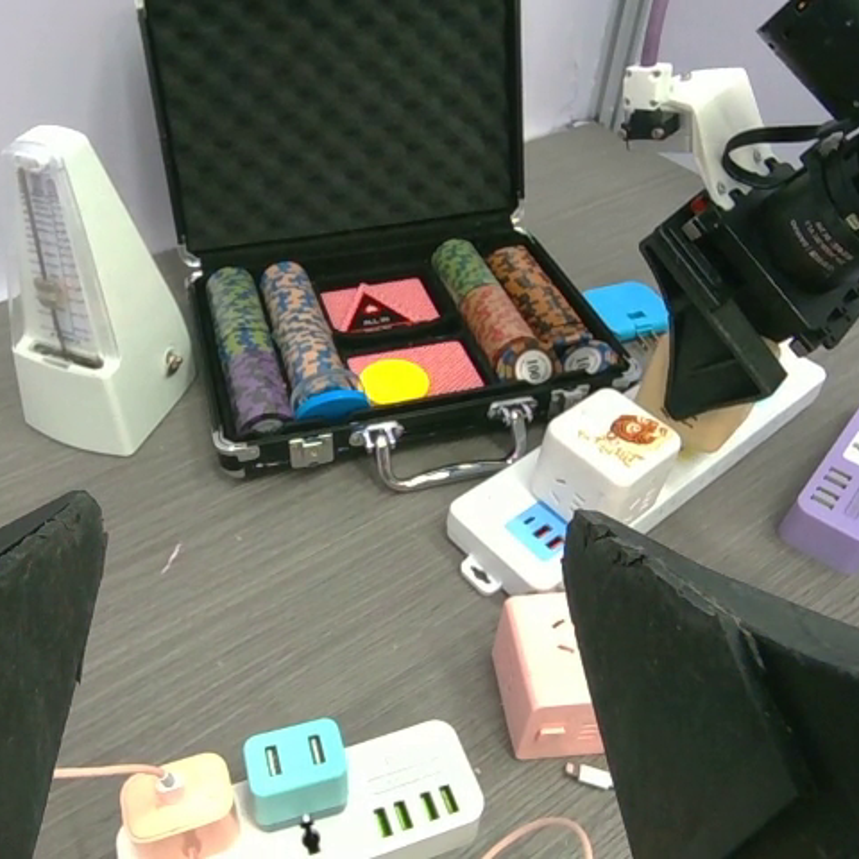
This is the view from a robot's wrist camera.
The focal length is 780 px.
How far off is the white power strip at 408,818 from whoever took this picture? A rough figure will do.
0.34 metres
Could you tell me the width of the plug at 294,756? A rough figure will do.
0.04 metres
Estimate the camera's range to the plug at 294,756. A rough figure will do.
0.31 metres
